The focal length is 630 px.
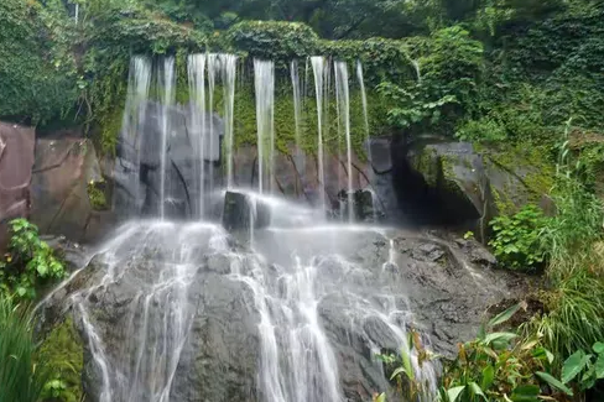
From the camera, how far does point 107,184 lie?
11.5 meters

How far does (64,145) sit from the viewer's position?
444 inches

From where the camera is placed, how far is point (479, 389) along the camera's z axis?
5.27 metres

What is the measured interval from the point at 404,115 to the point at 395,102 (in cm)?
97

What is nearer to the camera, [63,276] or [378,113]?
[63,276]

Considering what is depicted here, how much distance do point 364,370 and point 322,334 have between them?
712mm

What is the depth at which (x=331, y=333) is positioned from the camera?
779 centimetres

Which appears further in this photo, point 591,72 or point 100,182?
point 591,72

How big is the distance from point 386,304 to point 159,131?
635cm

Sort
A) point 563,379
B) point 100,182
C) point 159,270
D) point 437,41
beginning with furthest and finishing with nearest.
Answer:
point 437,41, point 100,182, point 159,270, point 563,379

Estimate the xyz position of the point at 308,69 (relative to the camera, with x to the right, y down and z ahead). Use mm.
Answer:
(128, -2800, 13792)

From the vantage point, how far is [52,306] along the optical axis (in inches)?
320

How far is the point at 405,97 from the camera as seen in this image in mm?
13090

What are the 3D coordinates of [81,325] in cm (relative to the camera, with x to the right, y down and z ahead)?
(-274, 155, 763)

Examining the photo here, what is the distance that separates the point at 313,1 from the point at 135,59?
7.97 metres

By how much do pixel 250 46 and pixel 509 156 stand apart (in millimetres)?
5844

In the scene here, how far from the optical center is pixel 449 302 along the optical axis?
855 cm

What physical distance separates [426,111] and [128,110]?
5.89 meters

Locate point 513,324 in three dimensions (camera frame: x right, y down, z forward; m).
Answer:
(2.44, 1.44, 7.47)

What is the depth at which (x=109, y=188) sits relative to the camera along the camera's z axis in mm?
11549

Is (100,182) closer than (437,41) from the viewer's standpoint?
Yes

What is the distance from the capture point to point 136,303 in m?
7.98

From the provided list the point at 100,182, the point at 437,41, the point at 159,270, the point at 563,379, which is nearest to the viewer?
the point at 563,379
